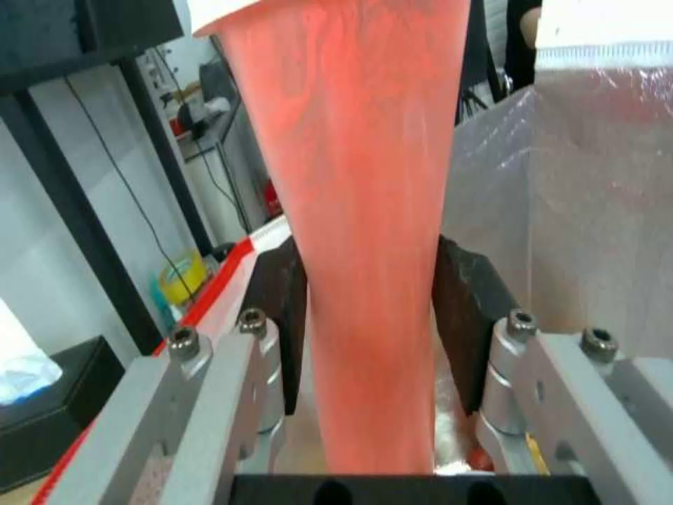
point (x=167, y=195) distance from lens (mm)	1221
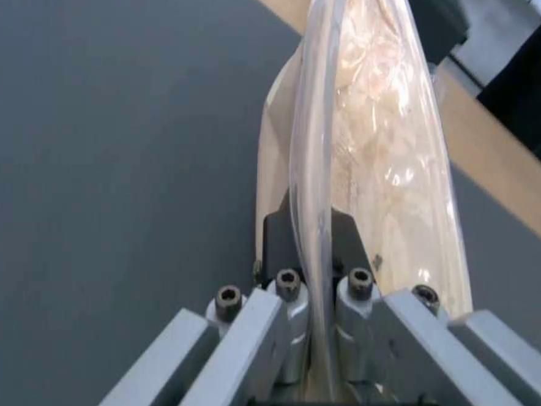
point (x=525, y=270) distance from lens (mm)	402
